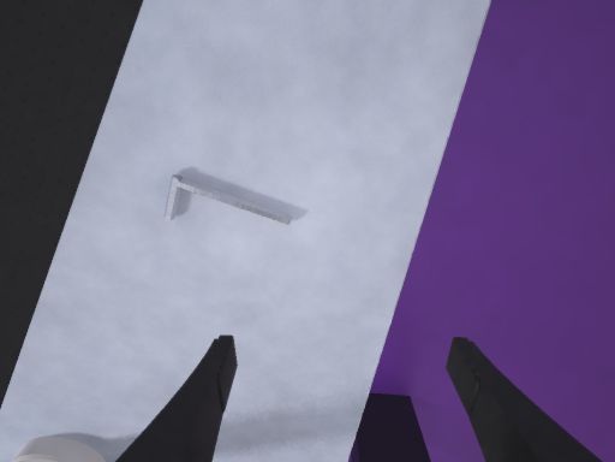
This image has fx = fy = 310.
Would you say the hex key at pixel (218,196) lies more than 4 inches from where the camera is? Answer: Yep
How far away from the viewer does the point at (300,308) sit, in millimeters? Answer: 253 millimeters from the camera.
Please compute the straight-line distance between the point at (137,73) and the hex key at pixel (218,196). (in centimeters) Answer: Roughly 8.1 centimeters in a straight line.
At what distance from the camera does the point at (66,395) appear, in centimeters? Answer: About 30.1 centimeters.
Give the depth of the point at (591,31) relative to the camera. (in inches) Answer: The point at (591,31) sits about 32.2 inches away.
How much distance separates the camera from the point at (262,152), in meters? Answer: Looks like 0.196 meters.
